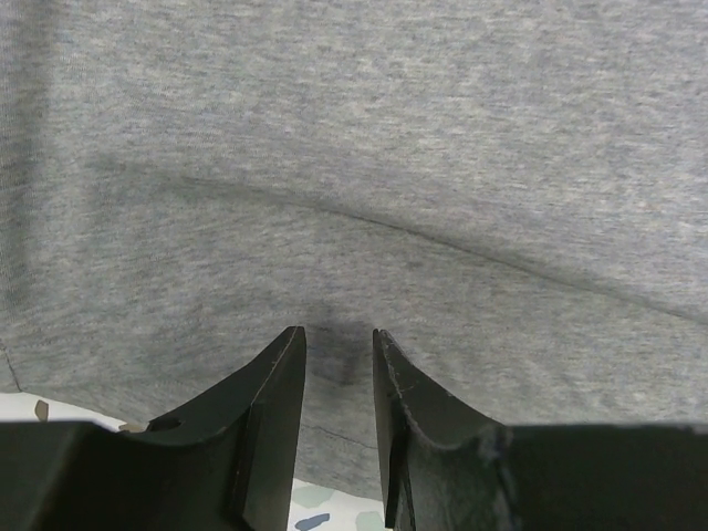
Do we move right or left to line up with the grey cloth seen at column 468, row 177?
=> My answer: right.
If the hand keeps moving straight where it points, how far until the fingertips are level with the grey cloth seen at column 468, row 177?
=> Around 48 millimeters to go.
